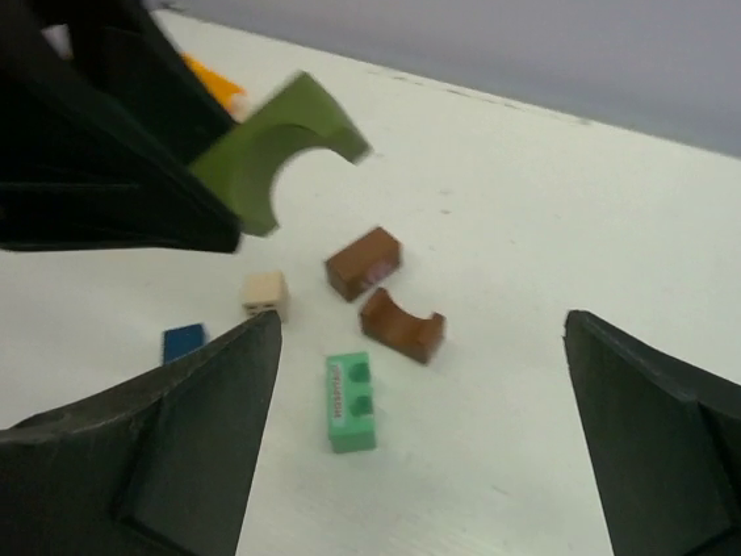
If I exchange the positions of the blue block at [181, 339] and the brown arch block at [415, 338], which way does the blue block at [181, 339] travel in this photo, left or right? Right.
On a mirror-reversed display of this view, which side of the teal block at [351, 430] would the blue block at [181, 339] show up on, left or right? Right.
